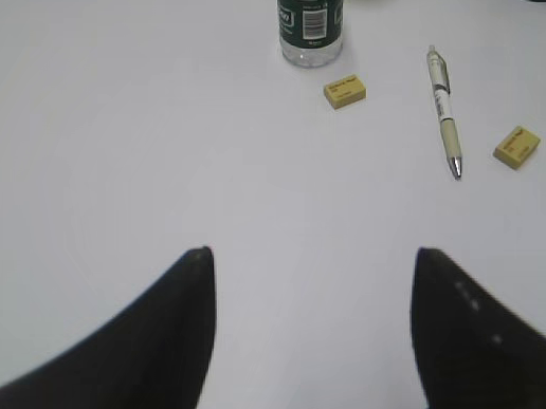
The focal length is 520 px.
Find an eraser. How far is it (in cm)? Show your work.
Location: (517, 146)
Edge pixels: (506, 138), (527, 156)
Apparent span = sqrt((527 - 506)**2 + (156 - 138)**2) = 28 px
True span ~ 2.2 cm
Distance from the camera = focal length * true span / apparent span = 520 * 2.2 / 28 = 40.9 cm
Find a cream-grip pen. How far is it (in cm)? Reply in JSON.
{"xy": [435, 61], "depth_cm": 47.4}
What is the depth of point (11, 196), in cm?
40.5
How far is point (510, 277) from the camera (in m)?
0.356
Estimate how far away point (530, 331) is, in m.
0.084
